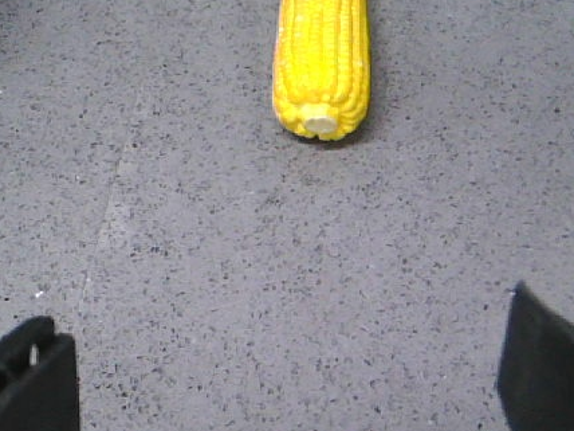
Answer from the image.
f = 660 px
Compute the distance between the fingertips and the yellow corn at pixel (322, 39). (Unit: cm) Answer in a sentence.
The separation between the fingertips and the yellow corn at pixel (322, 39) measures 25.0 cm.
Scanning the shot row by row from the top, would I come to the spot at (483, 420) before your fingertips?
No.
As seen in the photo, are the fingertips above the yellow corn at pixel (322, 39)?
No.
